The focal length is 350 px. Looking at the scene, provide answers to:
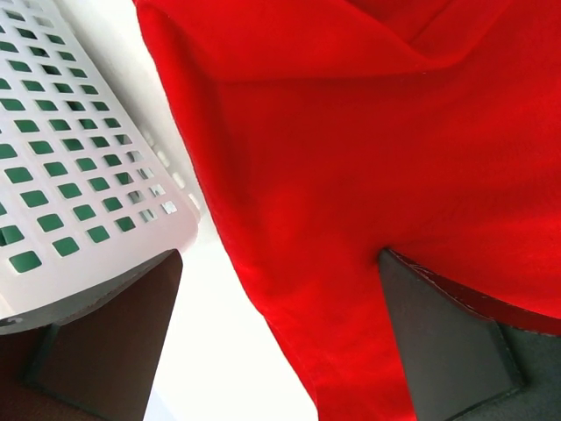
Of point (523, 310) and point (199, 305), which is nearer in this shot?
point (523, 310)

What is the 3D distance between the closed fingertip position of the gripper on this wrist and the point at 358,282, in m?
0.041

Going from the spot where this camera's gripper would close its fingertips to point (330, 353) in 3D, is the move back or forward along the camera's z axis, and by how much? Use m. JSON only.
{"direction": "forward", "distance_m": 0.039}

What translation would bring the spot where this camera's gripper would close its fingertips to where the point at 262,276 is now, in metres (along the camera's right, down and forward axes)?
(-0.008, 0.013, 0.019)

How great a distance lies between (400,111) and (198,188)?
0.120 metres

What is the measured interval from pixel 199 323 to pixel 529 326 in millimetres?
239

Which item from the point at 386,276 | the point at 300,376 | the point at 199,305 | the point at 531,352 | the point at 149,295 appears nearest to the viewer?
the point at 531,352

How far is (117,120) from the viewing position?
0.179m

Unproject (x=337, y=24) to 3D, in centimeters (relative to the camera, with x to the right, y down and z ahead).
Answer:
(1.7, -6.1, 10.8)

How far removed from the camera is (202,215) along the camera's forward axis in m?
0.206

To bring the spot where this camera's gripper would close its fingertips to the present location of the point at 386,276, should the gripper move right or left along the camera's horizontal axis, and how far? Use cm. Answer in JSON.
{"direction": "right", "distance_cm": 4.4}

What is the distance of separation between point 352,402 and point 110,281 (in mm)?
162

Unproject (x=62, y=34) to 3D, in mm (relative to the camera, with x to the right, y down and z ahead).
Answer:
(-119, -98, 183)

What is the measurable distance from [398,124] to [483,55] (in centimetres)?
3.1

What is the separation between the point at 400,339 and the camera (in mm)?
124

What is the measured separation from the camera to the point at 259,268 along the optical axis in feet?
0.548

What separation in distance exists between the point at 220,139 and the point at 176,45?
39 millimetres

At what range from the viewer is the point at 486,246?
12.5 centimetres

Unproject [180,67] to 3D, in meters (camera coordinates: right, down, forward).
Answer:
(-0.040, -0.058, 0.135)

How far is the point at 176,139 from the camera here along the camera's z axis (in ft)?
0.617

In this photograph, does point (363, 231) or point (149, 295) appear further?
point (363, 231)

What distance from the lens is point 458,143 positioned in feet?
0.375

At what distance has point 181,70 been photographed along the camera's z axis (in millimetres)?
135

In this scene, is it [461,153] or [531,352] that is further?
[461,153]

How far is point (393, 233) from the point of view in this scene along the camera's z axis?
0.143 meters

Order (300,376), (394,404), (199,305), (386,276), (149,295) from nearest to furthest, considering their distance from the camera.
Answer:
(149,295) → (386,276) → (394,404) → (300,376) → (199,305)

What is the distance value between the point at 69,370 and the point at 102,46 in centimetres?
18.2
